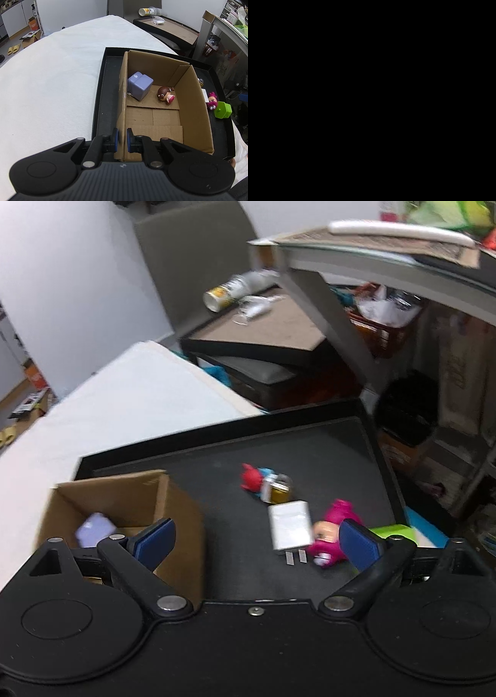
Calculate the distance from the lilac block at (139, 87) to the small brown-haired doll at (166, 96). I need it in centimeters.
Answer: 6.9 centimetres
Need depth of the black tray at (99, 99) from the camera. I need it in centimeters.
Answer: 26.1 centimetres
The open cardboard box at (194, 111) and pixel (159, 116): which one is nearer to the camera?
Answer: the open cardboard box at (194, 111)
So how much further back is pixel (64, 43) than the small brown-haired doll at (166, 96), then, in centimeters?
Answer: 12.6 centimetres
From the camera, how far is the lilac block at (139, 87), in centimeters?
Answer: 22.7 centimetres
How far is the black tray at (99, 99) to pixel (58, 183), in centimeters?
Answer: 22.8 centimetres
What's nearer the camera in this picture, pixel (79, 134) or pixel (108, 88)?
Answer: pixel (79, 134)
